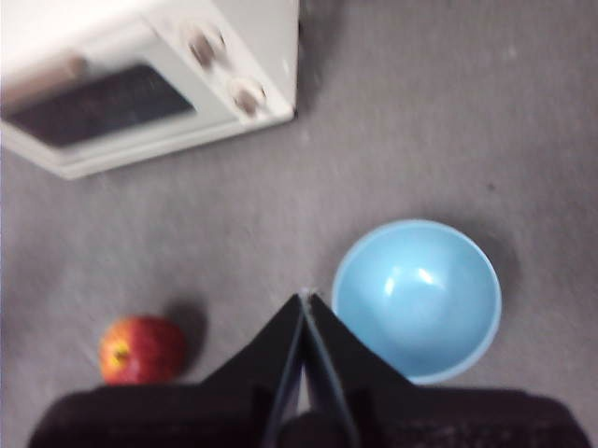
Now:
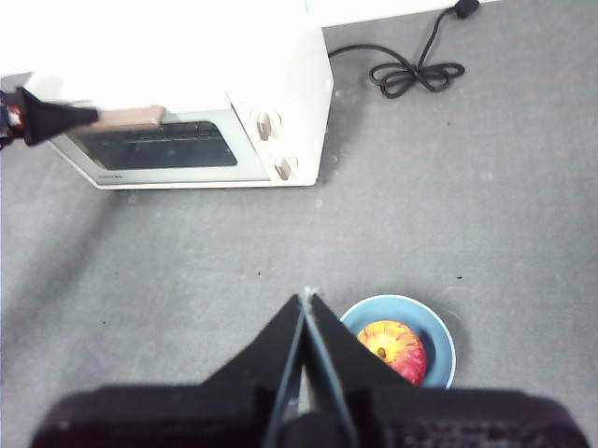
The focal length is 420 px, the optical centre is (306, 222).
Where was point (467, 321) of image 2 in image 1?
[509, 240]
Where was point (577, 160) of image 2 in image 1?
out of view
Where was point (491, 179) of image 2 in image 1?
[514, 56]
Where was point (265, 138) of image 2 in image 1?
[207, 64]
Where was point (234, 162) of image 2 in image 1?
[191, 108]
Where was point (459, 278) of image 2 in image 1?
[491, 188]
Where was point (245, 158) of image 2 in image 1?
[200, 99]
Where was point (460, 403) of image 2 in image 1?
on the gripper
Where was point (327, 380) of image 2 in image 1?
on the gripper
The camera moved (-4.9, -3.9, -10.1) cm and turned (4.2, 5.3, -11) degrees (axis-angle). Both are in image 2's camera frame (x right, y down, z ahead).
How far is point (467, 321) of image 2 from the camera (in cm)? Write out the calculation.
In image 1: (509, 240)
Lens distortion: small
Without the rotation = (509, 240) rotated by (-4.2, -5.3, 11) degrees = (455, 303)
Disparity in y = 303 - 321 = -18 px
Pixels from centre = 303 - 222 = 81 px
Depth = (focal length × move down - pixels from centre × move ahead) / disparity = (420 × (-3.9) - 81 × (-10.1)) / (-18) = (-1638 - (-818.1)) / (-18) = -819.9 / (-18) = 45.5 cm
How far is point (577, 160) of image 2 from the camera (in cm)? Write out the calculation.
In image 1: out of view, so can't triangulate
Depth ≈ 53.7 cm
